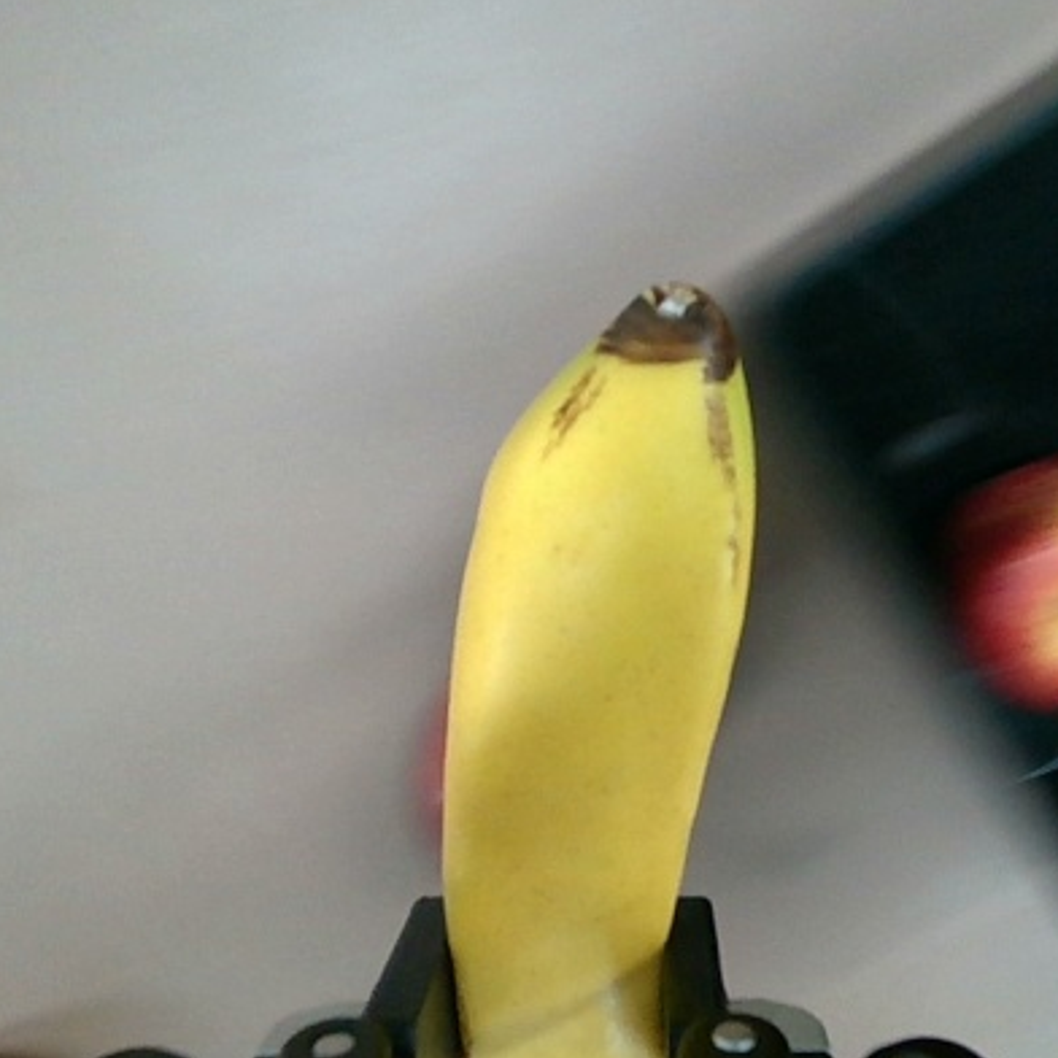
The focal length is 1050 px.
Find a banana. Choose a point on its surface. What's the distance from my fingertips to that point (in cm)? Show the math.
Where the fingertips would meet: at (563, 957), depth ≈ 16.4 cm
Banana: at (611, 543), depth ≈ 11.0 cm
Forward = object depth - fingertip depth = 11.0 - 16.4 = -5.4 cm
Right of the fingertips ≈ 0.8 cm
Down from the fingertips ≈ -6.4 cm
Distance = √(forward² + right² + down²) = √((-5.4)² + 0.8² + (-6.4)²) = 8.4 cm
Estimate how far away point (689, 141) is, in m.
0.308
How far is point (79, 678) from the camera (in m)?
0.355
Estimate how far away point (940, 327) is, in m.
0.331
